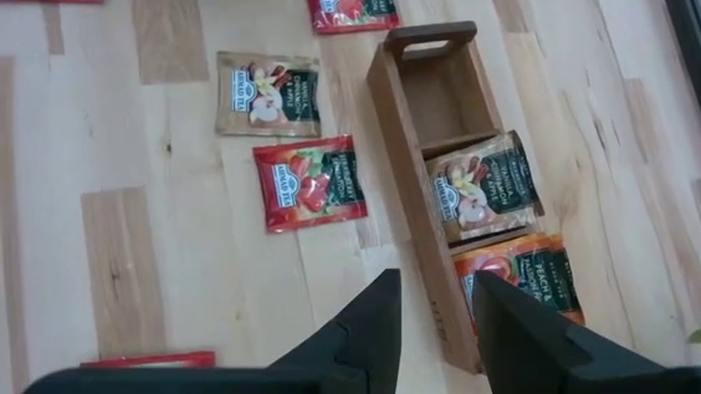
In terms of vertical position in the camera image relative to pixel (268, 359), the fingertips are further up.
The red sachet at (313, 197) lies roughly 20.8 cm from the fingertips.
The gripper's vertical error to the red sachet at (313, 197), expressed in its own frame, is 3.8 cm down.
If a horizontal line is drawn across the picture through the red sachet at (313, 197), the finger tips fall below it.
